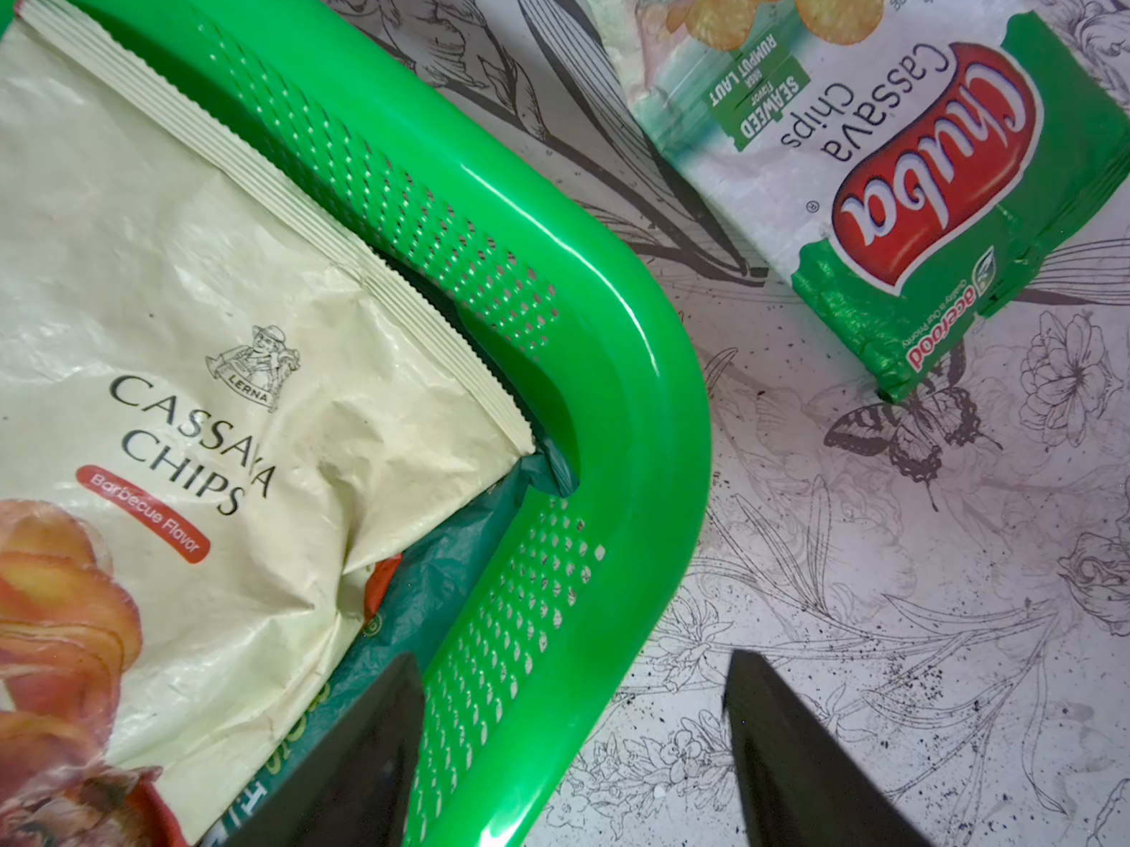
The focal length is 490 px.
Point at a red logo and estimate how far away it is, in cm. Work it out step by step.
Pixel: (924, 187)
Opposite edges: (896, 136), (989, 209)
Apparent span = sqrt((989 - 896)^2 + (209 - 136)^2) = 118 px
Real span ≈ 5.1 cm
Distance = focal length * real span / apparent span = 490 * 5.1 / 118 = 21.2 cm
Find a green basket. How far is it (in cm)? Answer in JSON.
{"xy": [565, 309], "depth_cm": 14.6}
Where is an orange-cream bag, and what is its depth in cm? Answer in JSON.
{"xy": [200, 414], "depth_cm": 17.4}
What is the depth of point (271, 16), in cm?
12.7
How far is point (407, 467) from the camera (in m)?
0.19
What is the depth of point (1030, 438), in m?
0.25
